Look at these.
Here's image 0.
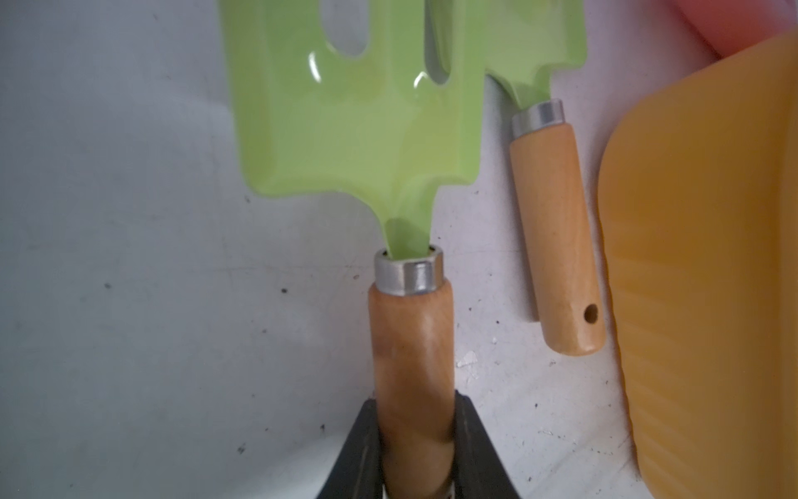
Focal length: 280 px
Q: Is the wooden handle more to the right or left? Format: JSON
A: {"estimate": "right"}
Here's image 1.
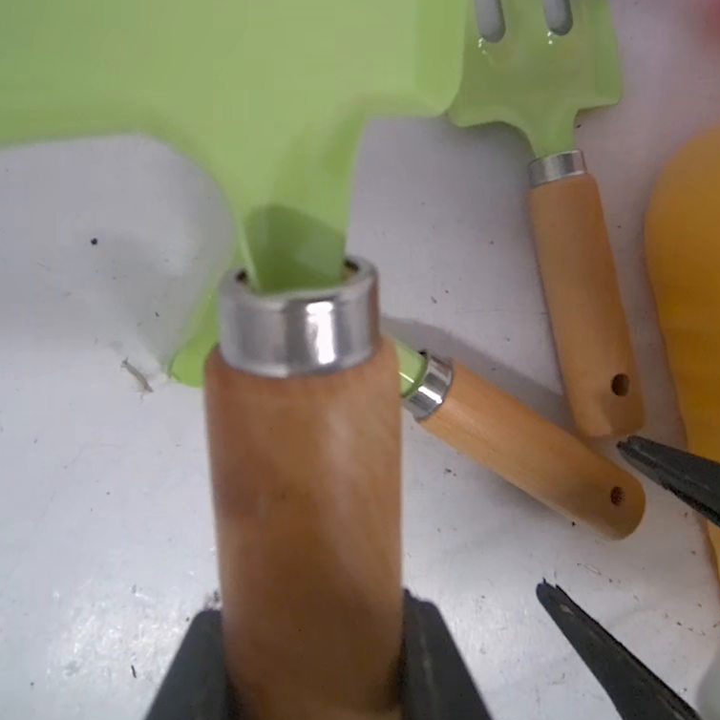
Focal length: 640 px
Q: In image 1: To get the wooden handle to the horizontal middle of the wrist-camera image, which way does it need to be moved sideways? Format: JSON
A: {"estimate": "left"}
